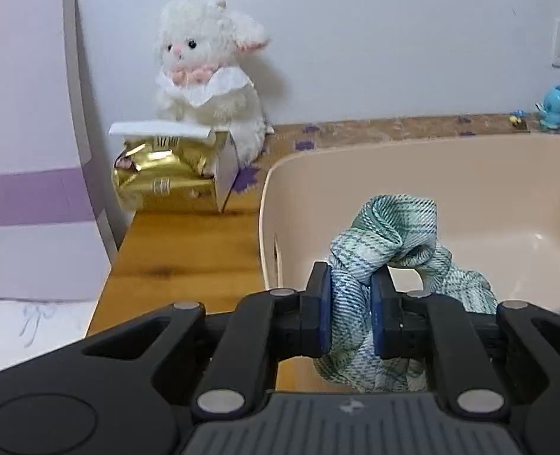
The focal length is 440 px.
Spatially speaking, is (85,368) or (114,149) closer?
(85,368)

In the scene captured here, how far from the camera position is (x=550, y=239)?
0.39 meters

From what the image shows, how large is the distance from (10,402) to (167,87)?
0.54m

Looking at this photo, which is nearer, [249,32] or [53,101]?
[249,32]

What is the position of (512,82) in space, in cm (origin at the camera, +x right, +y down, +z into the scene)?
(39.1, -24.1, 64.3)

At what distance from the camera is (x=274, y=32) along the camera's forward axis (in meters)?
0.61

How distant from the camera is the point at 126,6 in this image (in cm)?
57.5

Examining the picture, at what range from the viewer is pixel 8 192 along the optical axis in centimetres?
64.2

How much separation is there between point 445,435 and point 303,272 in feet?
1.15

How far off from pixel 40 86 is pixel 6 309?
43.5 centimetres

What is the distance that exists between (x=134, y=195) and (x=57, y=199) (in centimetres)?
23.1

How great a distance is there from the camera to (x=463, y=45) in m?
0.61

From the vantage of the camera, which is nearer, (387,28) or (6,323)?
(387,28)

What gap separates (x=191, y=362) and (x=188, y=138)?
0.44 metres

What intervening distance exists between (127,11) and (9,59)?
203 mm

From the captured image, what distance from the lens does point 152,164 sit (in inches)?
19.77

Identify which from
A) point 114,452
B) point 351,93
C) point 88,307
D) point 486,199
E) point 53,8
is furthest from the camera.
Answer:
point 88,307

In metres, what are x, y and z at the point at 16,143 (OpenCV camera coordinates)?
(-0.424, -0.115, 0.605)

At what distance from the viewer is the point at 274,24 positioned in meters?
0.60

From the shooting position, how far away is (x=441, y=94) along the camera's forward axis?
0.66 meters

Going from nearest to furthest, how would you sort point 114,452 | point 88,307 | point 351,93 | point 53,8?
1. point 114,452
2. point 53,8
3. point 351,93
4. point 88,307

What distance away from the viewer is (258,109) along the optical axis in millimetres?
611

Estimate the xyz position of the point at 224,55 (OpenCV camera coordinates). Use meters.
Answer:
(-0.076, -0.215, 0.531)
